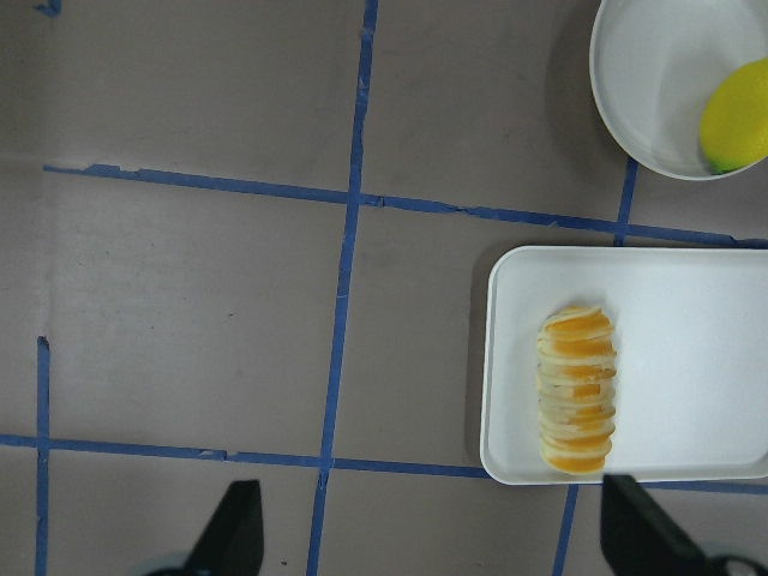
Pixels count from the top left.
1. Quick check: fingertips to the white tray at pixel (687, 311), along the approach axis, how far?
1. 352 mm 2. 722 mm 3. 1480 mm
1.
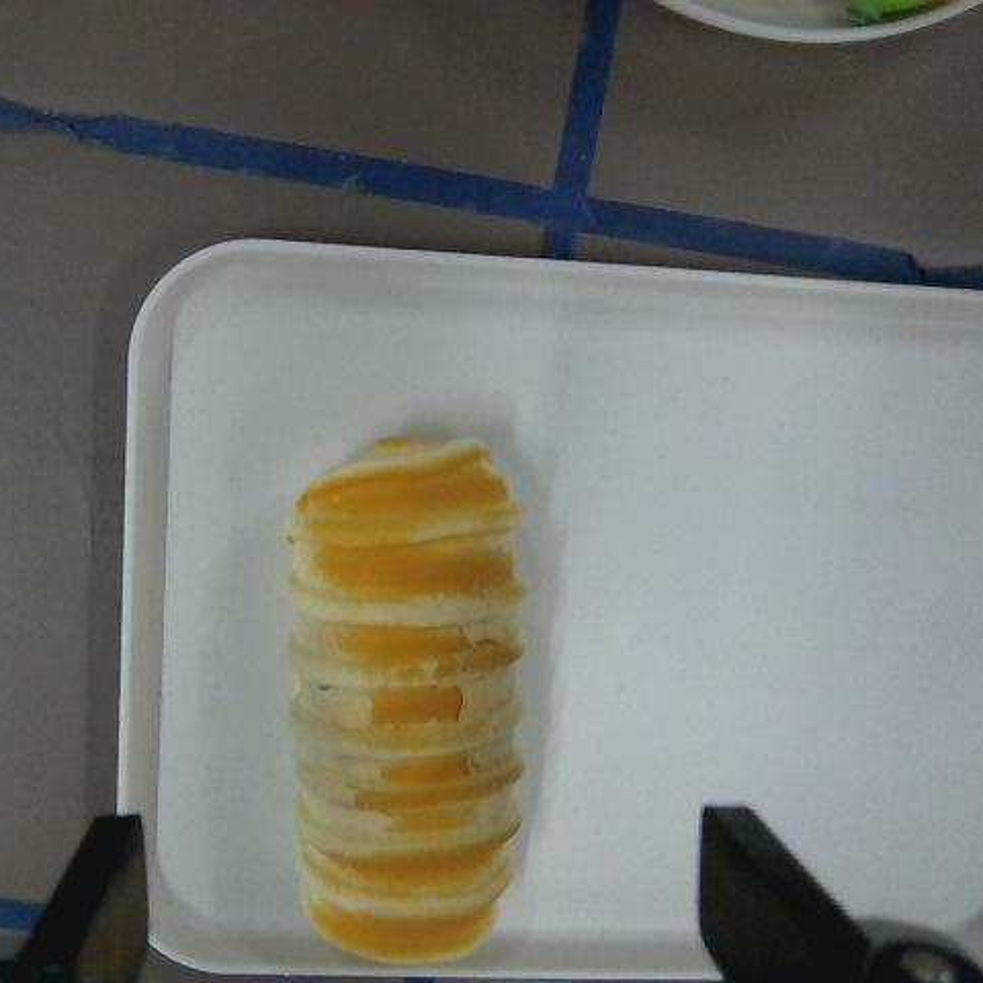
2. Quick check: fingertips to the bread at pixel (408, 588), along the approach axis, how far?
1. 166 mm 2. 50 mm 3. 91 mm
3.
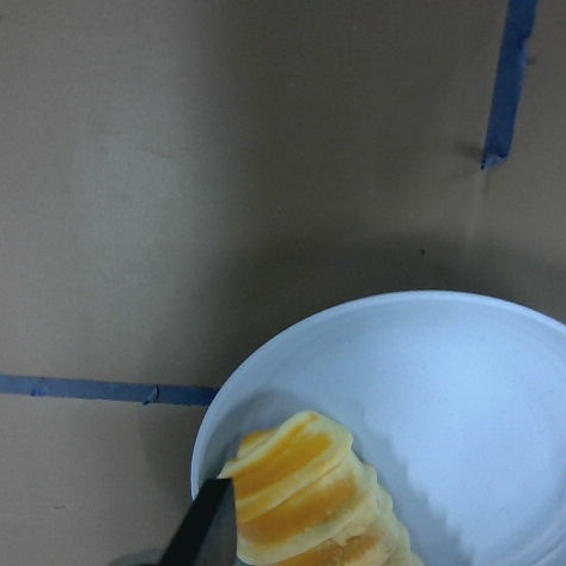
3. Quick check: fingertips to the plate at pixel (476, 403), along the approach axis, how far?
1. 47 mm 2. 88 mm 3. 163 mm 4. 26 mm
2.
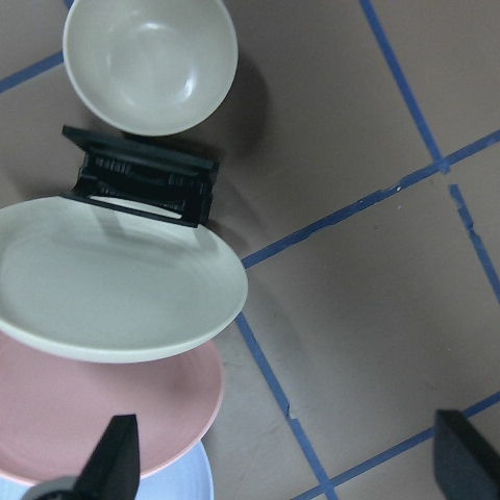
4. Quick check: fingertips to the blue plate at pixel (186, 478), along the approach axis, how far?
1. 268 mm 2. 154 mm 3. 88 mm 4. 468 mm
1.
